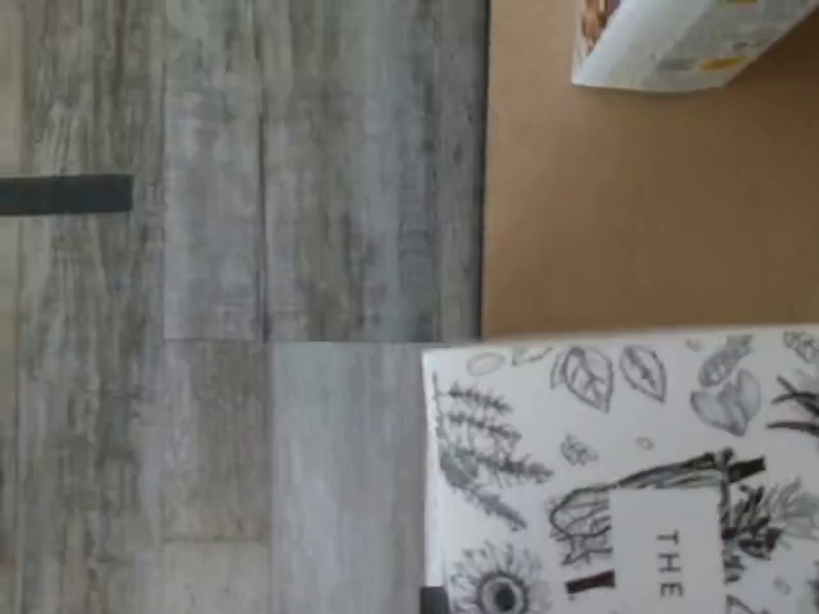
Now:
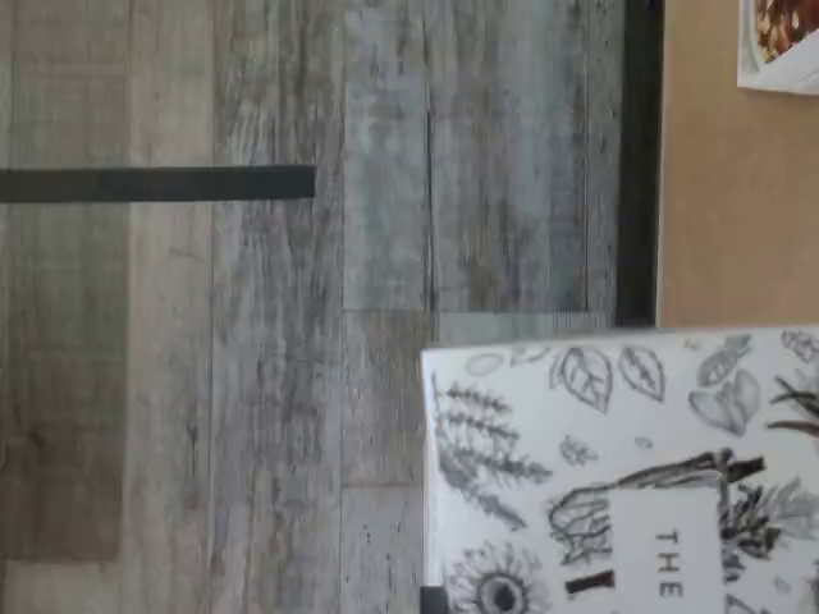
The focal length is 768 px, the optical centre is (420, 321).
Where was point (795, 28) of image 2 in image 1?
[601, 12]
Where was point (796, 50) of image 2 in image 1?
[611, 37]
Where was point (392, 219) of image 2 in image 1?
[219, 236]
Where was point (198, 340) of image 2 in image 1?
[3, 374]
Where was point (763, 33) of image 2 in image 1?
[583, 19]
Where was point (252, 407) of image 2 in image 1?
[62, 450]
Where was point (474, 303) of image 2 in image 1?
[312, 332]
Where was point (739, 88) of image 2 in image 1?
[575, 86]
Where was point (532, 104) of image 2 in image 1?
[379, 104]
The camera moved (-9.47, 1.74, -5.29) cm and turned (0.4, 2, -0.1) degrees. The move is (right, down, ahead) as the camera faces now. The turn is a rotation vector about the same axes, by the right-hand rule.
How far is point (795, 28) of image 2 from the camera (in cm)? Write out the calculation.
Match in image 1: (601, 12)
Lens distortion: small
With the camera's turn undone = (601, 12) rotated by (-0.4, -2, 0.1) degrees = (573, 21)
Disparity in x = 573 - 795 = -222 px
Pixels from centre = 573 - 420 = 153 px
Depth = (focal length × move right - pixels from centre × move ahead) / disparity = (768 × (-9.47) - 153 × (-5.29)) / (-222) = (-7272.96 - (-809.37)) / (-222) = -6463.59 / (-222) = 29.1 cm
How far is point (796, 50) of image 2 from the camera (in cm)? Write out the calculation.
Match in image 1: (611, 37)
Lens distortion: small
With the camera's turn undone = (611, 37) rotated by (-0.4, -2, 0.1) degrees = (583, 46)
Disparity in x = 583 - 796 = -213 px
Pixels from centre = 583 - 420 = 163 px
Depth = (focal length × move right - pixels from centre × move ahead) / disparity = (768 × (-9.47) - 163 × (-5.29)) / (-213) = (-7272.96 - (-862.27)) / (-213) = -6410.69 / (-213) = 30.1 cm
